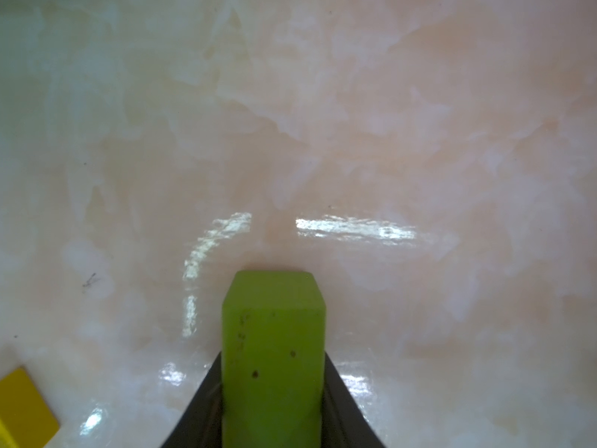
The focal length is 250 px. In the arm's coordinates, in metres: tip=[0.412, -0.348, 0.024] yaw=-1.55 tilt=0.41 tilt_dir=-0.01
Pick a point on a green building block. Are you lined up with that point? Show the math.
Green building block: at (274, 342)
Going straight down, the gripper lands at: (273, 361)
Offset right in the image: about -0.001 m
Offset up in the image: about 0.020 m
Image right, in the arm's axes = (cos(yaw), sin(yaw)) = (cos(-1.55), sin(-1.55)) = (0.021, -1.000)
Image up, in the arm's axes = (-sin(yaw), cos(yaw)) = (1.000, 0.021)
Move = offset right * image right + offset up * image up = -0.001 * (0.021, -1.000) + 0.020 * (1.000, 0.021) = (0.020, 0.001) m
Goal = tip + move = (0.412, -0.348) + (0.020, 0.001) = (0.432, -0.347) m
Distance to move = sqrt(0.020^2 + 0.001^2) = 0.02002 m
Lined up (within 0.02 m)? 0.02002 >= 0.02, so no
